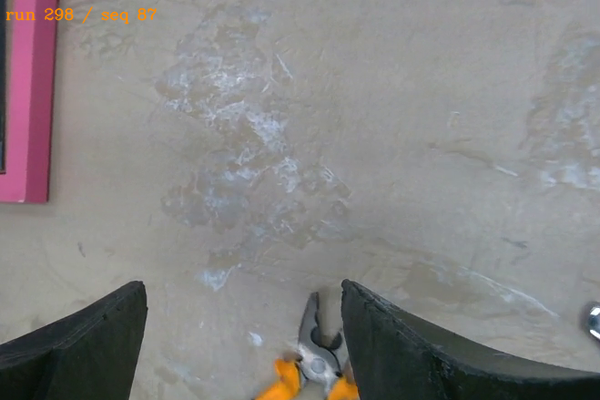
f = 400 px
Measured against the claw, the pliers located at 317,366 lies right.
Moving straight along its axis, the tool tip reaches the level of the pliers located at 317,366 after 12mm.
